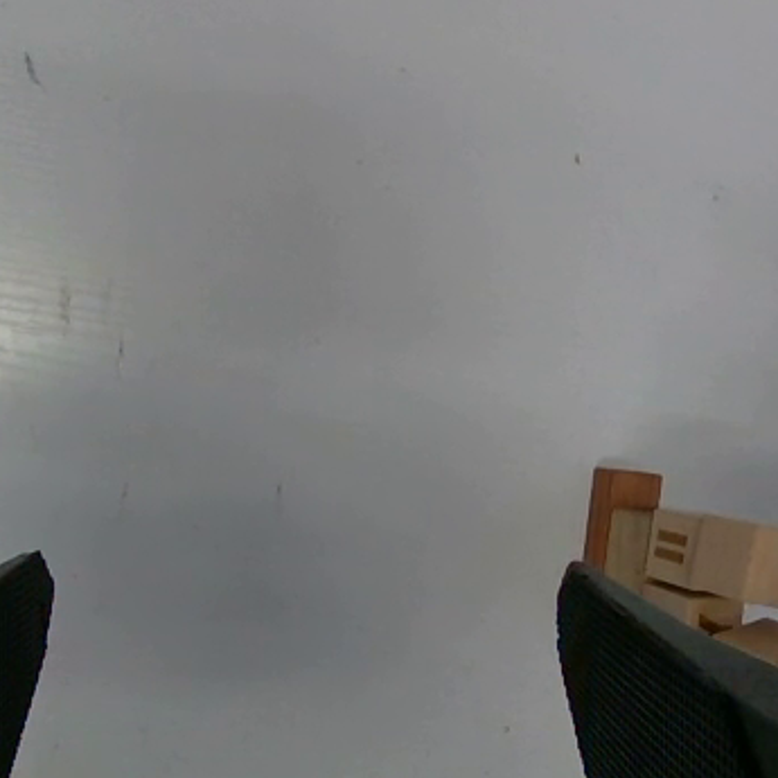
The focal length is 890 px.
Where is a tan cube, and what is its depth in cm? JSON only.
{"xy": [738, 560], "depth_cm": 33.9}
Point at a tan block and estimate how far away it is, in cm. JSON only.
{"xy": [630, 537], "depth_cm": 40.0}
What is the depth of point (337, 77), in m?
0.366
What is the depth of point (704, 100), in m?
0.425
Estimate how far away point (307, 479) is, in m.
0.379
